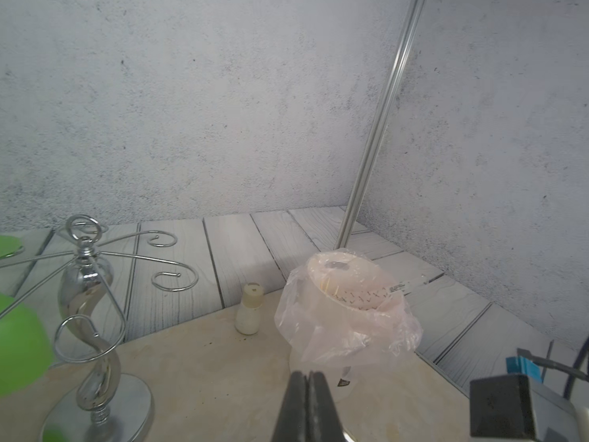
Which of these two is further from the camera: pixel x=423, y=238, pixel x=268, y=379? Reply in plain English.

My answer is pixel x=423, y=238.

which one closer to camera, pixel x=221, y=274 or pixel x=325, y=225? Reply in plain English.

That's pixel x=221, y=274.

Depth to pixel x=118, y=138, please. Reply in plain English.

Roughly 43.0 cm.

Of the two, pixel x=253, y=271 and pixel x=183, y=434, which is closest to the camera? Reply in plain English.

Pixel x=183, y=434 is closest.

